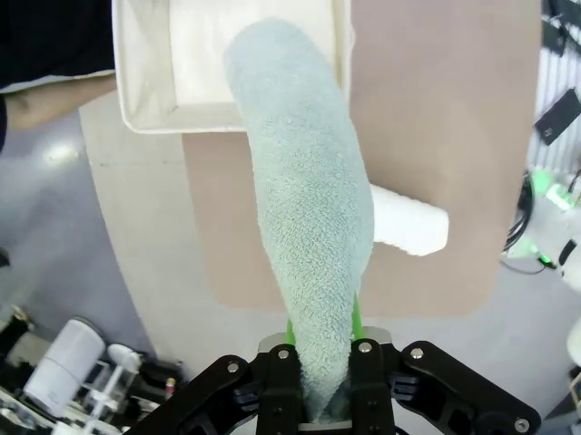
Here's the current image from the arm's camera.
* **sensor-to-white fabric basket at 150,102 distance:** 16.3 in
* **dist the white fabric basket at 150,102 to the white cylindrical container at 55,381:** 98.4 in
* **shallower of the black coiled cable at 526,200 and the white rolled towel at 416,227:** the white rolled towel
